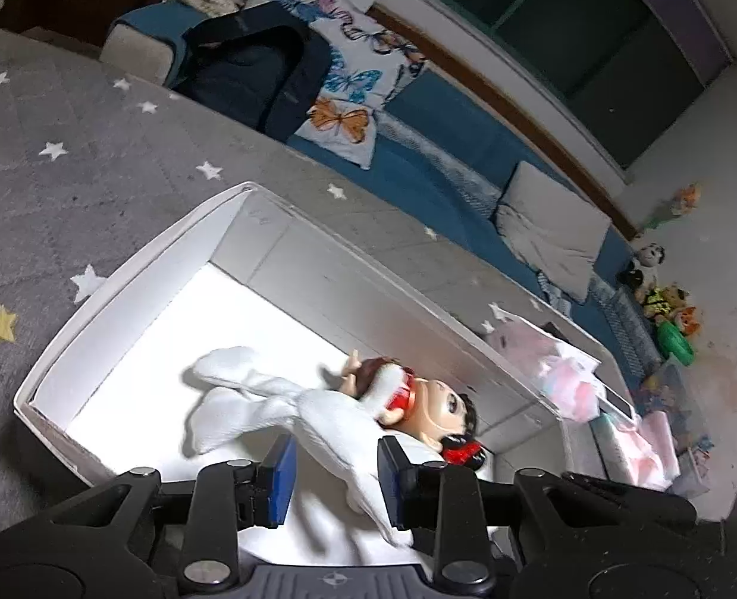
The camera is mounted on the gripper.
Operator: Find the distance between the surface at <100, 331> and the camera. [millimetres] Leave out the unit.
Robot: 148
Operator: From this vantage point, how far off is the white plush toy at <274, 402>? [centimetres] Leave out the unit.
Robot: 19.3
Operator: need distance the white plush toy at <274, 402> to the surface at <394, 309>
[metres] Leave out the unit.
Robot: 0.112
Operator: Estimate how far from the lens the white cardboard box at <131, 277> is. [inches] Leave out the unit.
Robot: 6.2
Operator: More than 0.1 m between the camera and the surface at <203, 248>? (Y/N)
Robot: Y
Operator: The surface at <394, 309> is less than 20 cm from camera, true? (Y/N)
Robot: N
